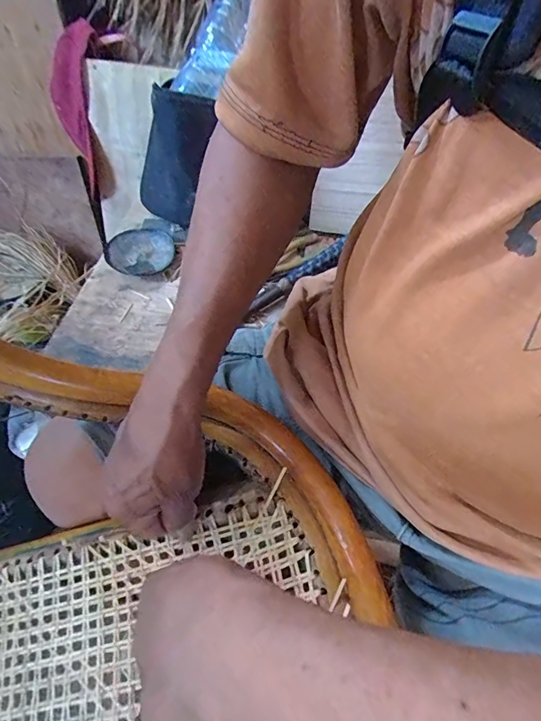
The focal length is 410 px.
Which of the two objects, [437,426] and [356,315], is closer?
[437,426]

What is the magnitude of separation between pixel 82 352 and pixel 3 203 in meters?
0.676

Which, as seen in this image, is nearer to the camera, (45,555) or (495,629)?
(495,629)

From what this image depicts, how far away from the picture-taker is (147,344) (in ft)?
1.766

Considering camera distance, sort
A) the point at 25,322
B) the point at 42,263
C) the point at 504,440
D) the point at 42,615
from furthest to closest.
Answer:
the point at 42,263 → the point at 25,322 → the point at 42,615 → the point at 504,440

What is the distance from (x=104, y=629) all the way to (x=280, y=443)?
19.1 cm

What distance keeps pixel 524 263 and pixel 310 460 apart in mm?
195

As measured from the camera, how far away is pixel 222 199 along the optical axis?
266mm

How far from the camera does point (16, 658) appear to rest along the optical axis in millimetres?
320

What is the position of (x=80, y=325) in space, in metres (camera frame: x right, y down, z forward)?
(-0.255, -0.047, 0.555)

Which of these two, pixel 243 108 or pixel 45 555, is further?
pixel 45 555

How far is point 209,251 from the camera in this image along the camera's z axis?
264 millimetres

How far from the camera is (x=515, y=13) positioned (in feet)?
0.504

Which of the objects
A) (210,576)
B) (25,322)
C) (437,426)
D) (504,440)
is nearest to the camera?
(210,576)

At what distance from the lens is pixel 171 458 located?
0.252 meters

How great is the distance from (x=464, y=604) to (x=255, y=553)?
0.153 meters

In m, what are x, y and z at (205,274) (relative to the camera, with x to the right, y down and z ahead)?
(-0.041, -0.055, 0.264)

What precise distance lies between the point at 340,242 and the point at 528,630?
1.596 ft

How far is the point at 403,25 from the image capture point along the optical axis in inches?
8.18

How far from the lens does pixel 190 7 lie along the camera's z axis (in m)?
0.649

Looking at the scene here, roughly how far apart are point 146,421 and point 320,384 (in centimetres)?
14.6

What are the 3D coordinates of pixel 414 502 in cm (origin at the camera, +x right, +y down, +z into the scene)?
(9.9, 9.8, 28.1)

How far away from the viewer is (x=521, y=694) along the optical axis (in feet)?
0.368
